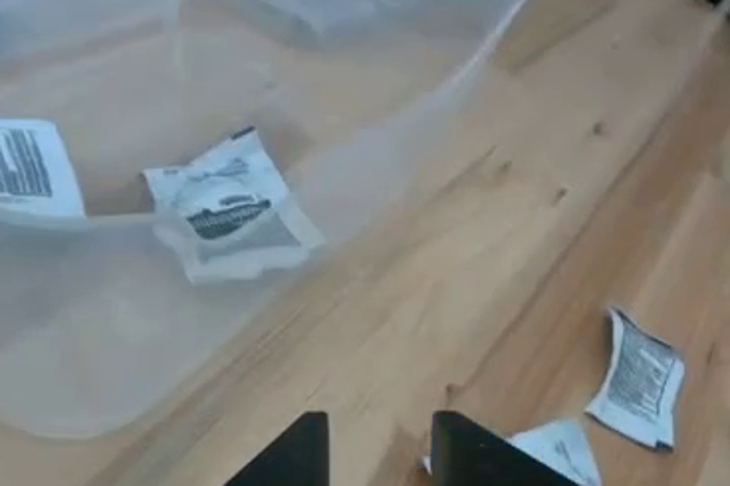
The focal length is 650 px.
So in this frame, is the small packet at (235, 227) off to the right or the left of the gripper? left
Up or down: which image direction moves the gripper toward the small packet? up
